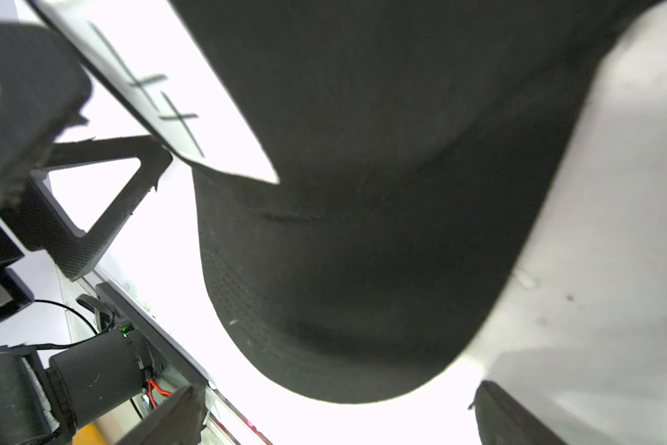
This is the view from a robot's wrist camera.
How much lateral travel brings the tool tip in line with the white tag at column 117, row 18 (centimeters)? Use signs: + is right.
-4.6
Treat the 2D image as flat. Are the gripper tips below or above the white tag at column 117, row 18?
below
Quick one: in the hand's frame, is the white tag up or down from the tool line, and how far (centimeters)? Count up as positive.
+9.8
